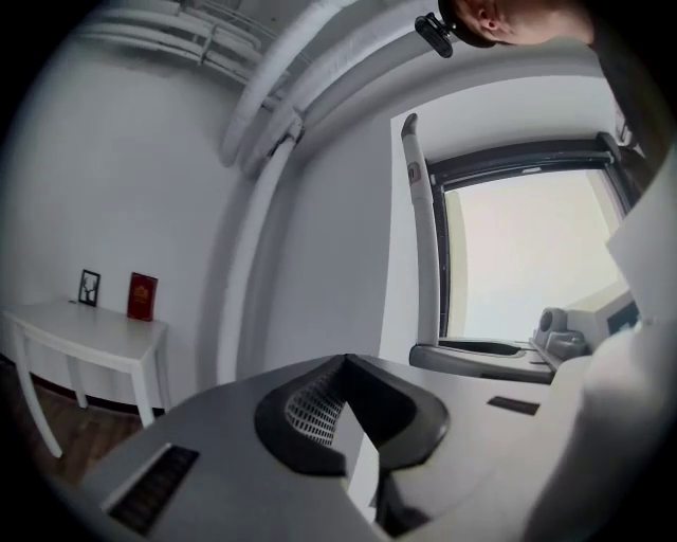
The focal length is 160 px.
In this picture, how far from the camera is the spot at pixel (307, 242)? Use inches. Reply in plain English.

The camera sees the spot at pixel (307, 242) at a depth of 25.7 inches.

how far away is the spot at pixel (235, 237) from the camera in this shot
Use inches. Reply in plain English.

From the viewpoint of this photo, the spot at pixel (235, 237) is 41.0 inches away.

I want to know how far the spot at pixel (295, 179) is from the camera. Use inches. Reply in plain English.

From the lens, the spot at pixel (295, 179) is about 40.0 inches away.

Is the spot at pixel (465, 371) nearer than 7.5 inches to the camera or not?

yes

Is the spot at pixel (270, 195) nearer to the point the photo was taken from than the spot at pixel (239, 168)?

yes

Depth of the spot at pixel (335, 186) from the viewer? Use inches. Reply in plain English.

The distance from the camera to the spot at pixel (335, 186) is 23.2 inches.

